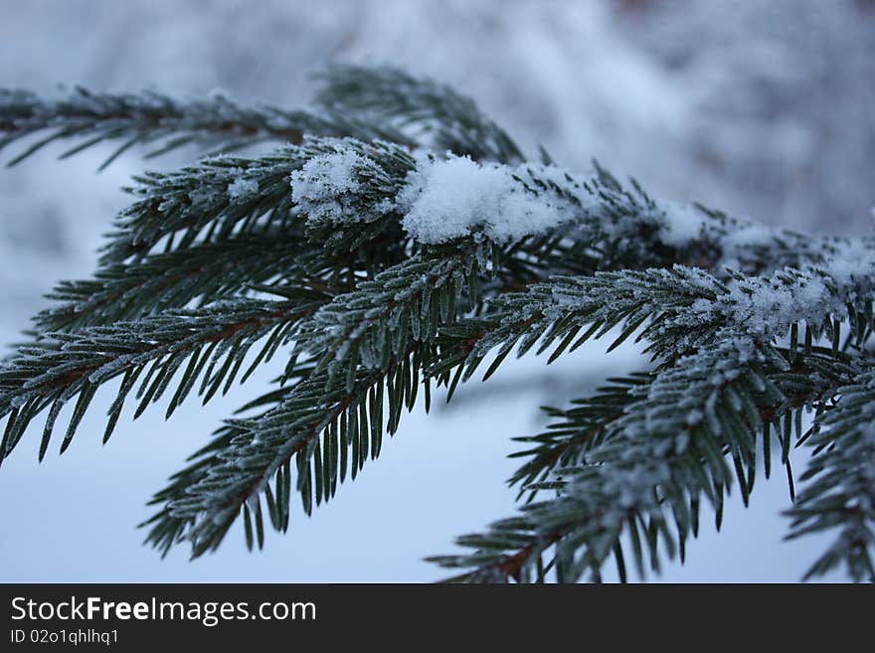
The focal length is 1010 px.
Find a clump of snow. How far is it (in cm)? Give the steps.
Position in the image: (477, 202)
Endpoints: (396, 198), (575, 208)
Span in the image = √((575 - 396)² + (208 - 198)²) = 179 px
Actual span ≈ 5.2 cm
Distance from the camera = focal length · actual span / span in the image = 1010 · 5.2 / 179 = 29.3 cm
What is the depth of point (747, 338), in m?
0.265
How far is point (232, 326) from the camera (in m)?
0.289
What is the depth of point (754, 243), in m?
0.354
